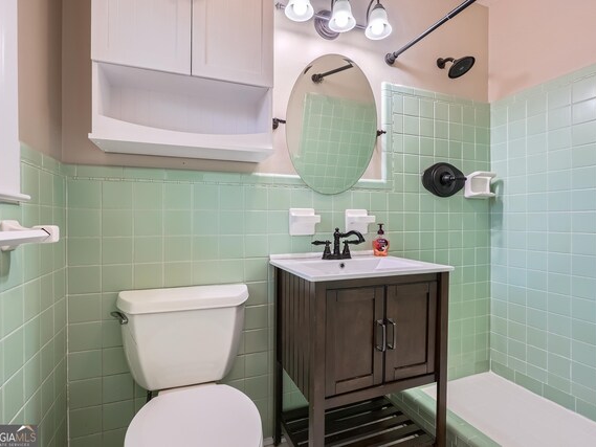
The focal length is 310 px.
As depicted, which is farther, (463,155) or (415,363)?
(463,155)

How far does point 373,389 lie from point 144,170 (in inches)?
50.3

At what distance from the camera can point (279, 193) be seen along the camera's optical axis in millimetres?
1499

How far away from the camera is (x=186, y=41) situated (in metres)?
1.13

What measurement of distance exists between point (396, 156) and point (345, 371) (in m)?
1.19

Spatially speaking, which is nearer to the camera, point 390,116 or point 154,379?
point 154,379

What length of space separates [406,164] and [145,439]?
1.69 m

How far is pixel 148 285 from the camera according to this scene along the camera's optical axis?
1318mm

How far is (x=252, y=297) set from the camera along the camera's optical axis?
146 centimetres

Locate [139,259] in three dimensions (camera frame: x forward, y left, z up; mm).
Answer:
(1308, 664, -150)

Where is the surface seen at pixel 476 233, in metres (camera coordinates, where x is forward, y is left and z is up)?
(1.94, -1.14, -0.07)

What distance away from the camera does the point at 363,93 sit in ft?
5.55

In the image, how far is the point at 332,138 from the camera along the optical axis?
167 centimetres

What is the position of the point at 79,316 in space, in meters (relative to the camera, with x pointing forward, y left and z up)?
(1.25, 0.87, -0.37)

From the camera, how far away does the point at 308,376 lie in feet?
3.63

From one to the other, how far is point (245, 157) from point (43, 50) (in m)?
0.75

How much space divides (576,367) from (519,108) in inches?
57.8

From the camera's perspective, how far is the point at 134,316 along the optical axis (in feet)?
3.66

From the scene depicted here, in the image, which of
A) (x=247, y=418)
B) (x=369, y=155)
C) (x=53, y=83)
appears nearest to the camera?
(x=247, y=418)

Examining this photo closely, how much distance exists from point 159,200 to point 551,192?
2.01 meters

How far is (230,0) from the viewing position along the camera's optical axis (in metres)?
1.19

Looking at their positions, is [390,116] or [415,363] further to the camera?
[390,116]

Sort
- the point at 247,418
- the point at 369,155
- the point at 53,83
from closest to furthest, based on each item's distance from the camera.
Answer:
the point at 247,418, the point at 53,83, the point at 369,155
